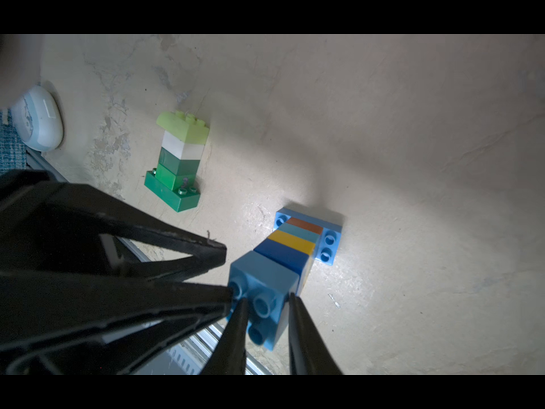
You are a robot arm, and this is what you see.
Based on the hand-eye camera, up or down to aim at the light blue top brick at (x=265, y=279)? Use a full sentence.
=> To point right at the light blue top brick at (x=265, y=279), the image-frame shift for the gripper is up.
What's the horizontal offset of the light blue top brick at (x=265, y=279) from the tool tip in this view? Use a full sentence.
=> Laterally, the light blue top brick at (x=265, y=279) lies away from the gripper tips by 2 mm to the left.
